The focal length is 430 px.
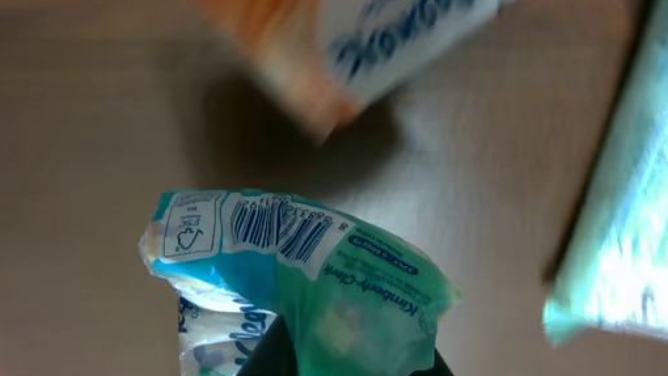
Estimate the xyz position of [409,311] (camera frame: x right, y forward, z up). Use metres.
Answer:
(0.012, 0.069, -0.020)

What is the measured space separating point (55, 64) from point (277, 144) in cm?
5.8

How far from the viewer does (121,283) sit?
153mm

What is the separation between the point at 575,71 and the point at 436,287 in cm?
6.7

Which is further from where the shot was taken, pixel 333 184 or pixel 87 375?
pixel 87 375

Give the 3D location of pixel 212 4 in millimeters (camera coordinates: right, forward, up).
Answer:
(-19, 66, 29)

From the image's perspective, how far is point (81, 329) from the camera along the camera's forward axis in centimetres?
17.1

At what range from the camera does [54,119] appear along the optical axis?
0.113 m

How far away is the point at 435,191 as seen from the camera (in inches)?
4.93

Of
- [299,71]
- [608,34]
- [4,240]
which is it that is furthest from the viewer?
[4,240]

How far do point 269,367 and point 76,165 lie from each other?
90 mm

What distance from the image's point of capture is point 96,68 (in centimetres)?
10.4

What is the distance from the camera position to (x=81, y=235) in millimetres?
139

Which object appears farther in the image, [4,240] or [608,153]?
[4,240]

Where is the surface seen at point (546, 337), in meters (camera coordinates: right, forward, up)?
(0.084, 0.168, -0.059)

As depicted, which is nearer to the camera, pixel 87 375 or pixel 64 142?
pixel 64 142

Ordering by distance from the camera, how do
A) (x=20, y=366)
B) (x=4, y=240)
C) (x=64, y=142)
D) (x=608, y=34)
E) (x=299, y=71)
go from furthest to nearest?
(x=20, y=366) → (x=4, y=240) → (x=64, y=142) → (x=608, y=34) → (x=299, y=71)

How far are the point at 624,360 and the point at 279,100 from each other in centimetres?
17.9

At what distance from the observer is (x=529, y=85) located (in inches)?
4.09

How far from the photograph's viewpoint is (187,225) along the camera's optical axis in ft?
0.278

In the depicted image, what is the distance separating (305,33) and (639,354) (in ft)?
0.630

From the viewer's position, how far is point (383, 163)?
0.392ft

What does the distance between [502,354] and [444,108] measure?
119 mm
